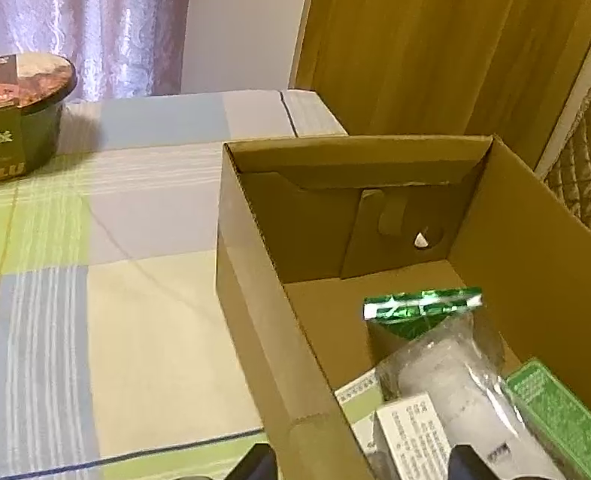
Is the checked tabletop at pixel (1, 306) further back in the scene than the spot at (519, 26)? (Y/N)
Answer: N.
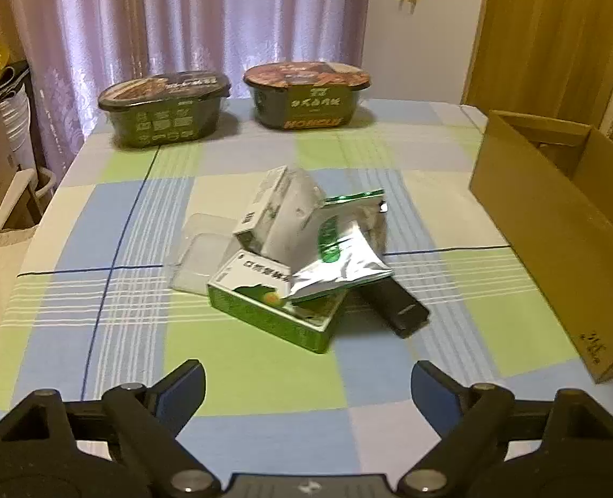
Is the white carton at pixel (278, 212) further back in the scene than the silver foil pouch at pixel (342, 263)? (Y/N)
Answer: Y.
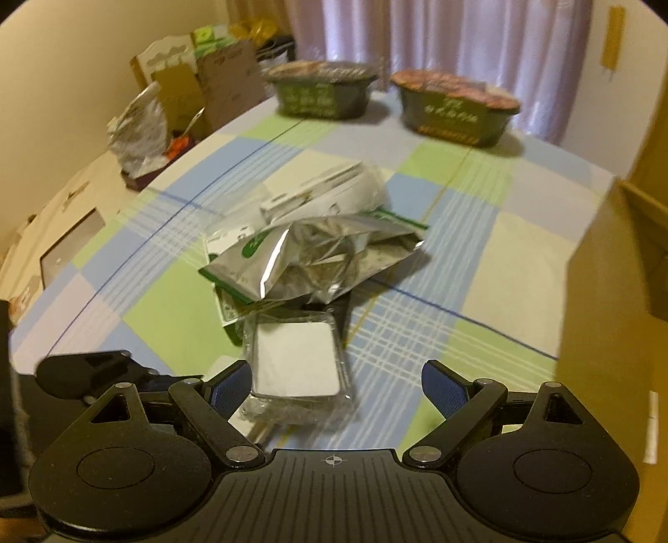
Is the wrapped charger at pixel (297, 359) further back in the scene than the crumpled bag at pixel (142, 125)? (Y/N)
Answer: N.
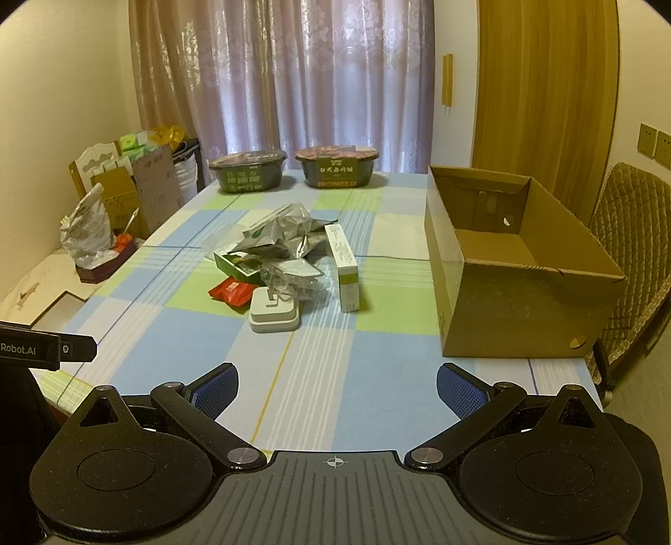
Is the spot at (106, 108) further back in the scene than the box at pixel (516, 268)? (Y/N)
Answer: Y.
